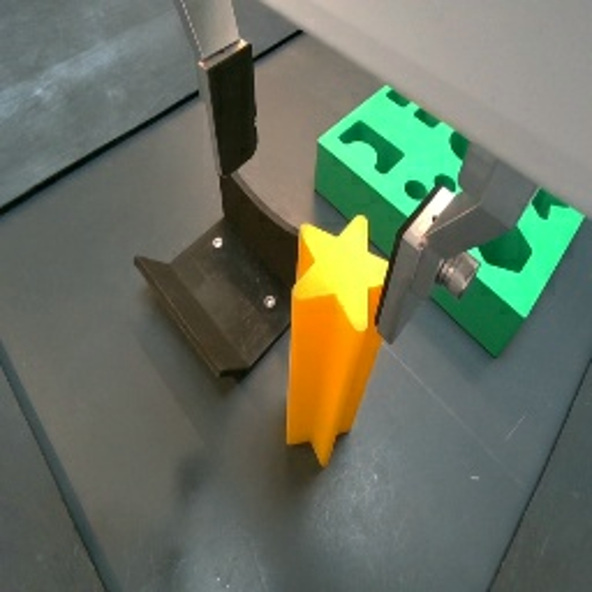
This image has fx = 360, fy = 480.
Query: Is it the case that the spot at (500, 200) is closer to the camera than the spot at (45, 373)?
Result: yes
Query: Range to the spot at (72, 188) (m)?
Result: approx. 0.407 meters
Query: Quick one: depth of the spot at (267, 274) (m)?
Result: approx. 0.352 meters
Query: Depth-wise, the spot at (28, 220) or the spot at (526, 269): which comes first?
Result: the spot at (526, 269)
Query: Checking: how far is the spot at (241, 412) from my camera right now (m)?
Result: approx. 0.295 meters
